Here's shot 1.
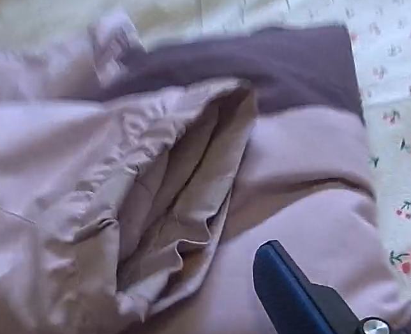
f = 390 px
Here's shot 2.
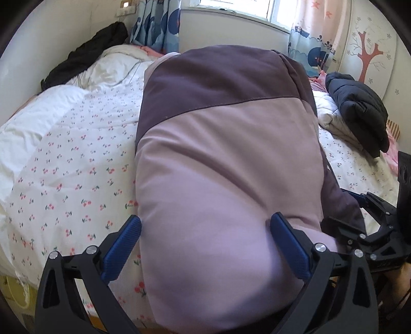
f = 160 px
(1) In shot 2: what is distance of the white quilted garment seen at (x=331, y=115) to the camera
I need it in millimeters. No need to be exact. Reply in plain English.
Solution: It's 431 mm away.
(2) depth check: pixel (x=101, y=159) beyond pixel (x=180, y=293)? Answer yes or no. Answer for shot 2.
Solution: Yes
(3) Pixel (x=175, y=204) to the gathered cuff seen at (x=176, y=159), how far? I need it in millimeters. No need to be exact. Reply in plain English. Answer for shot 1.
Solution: Roughly 19 mm.
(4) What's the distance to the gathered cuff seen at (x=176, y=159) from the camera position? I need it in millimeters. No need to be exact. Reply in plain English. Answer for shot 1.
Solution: The camera is 169 mm from the gathered cuff seen at (x=176, y=159).
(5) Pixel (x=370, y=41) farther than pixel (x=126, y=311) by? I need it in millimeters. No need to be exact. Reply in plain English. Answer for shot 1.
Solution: By about 177 mm.
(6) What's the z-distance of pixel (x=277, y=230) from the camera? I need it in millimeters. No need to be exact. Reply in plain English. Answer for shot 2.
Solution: 97 mm, roughly.
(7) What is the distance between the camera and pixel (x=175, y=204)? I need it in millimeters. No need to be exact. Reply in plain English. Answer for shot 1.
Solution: Somewhere near 165 mm.
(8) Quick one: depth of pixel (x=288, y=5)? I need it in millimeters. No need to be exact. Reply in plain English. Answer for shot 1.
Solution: That's 407 mm.
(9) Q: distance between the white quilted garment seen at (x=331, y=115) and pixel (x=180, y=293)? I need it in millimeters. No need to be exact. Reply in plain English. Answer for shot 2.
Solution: My estimate is 674 mm.
